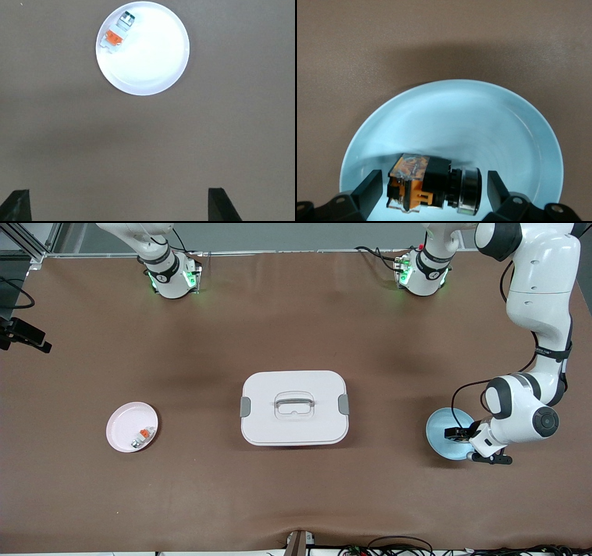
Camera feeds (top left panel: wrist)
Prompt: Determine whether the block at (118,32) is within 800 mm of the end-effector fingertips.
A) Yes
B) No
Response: A)

